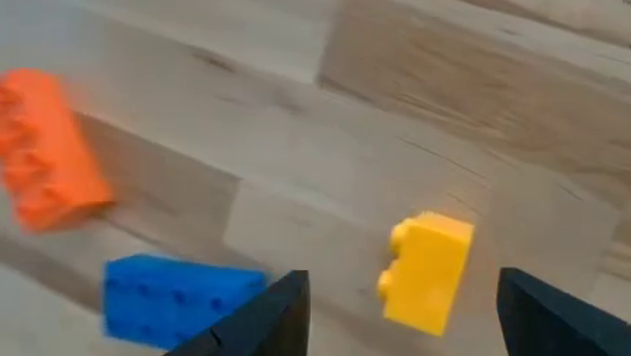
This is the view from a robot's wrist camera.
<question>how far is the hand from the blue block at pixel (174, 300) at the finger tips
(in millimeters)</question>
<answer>111 mm</answer>
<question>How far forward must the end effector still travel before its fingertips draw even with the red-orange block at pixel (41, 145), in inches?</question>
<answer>3.5 in</answer>
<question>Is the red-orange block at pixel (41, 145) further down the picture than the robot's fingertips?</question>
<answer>no</answer>
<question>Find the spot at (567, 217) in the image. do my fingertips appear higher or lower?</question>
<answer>lower</answer>
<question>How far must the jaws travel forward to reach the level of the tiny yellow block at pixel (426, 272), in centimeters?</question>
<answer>2.8 cm</answer>
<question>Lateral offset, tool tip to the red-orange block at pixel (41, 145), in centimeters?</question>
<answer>left: 14.6 cm</answer>
